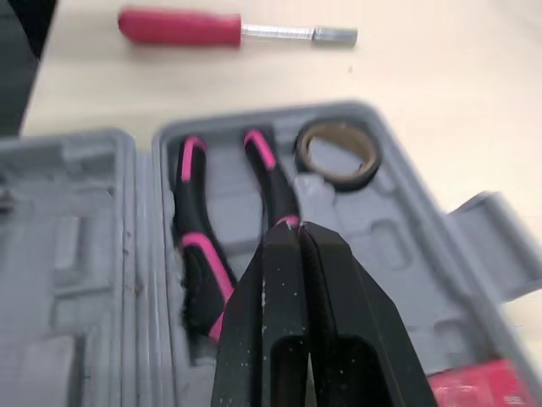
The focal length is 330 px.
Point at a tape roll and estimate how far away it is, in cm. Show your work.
Pixel: (349, 135)
Endpoints: (300, 131), (376, 170)
Size in pixels = √((376 − 300)² + (170 − 131)²) = 85 px
True size ≈ 4.4 cm
Depth = focal length × true size / size in pixels = 330 × 4.4 / 85 = 17.1 cm
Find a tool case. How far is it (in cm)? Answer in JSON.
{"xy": [95, 337], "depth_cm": 11.7}
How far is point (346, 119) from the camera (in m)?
0.179
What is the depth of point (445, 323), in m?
0.128
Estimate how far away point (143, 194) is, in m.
0.145
